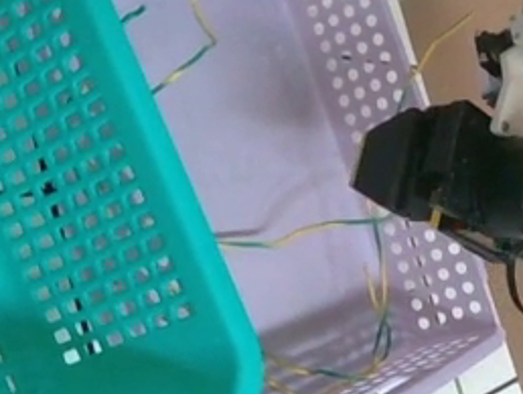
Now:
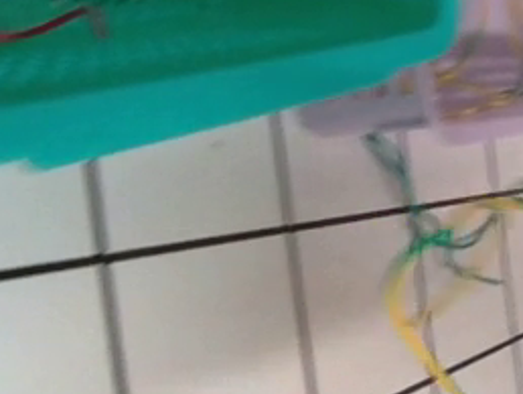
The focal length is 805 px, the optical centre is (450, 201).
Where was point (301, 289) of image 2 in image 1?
out of view
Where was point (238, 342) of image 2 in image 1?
out of view
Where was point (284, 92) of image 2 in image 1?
out of view
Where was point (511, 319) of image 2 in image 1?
out of view
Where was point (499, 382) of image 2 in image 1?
out of view
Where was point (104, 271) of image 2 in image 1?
out of view
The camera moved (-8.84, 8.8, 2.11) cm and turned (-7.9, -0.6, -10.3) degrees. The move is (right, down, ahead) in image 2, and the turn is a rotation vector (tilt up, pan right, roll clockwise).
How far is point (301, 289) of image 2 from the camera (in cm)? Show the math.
Match in image 1: out of view, so can't triangulate
Depth ≈ 38.7 cm
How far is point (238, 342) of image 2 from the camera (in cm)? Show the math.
Match in image 1: out of view, so can't triangulate
Depth ≈ 35.1 cm
